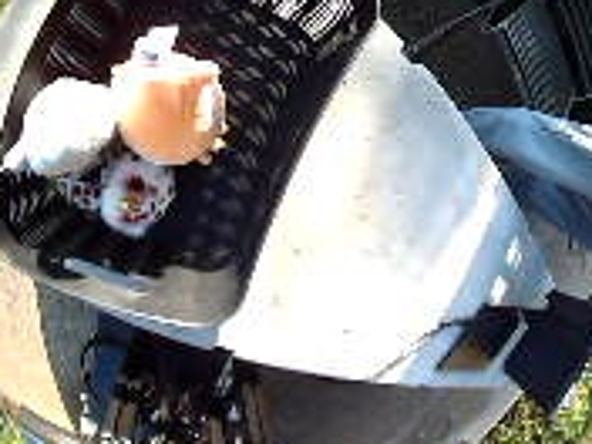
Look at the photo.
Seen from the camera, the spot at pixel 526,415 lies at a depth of 2092 mm.
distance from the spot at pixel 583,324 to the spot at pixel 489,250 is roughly 618 mm
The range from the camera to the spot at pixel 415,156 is 391 mm.
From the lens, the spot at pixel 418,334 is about 517 mm away.
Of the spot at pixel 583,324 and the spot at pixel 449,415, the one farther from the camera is the spot at pixel 449,415.
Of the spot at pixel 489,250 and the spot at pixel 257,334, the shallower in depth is the spot at pixel 257,334.
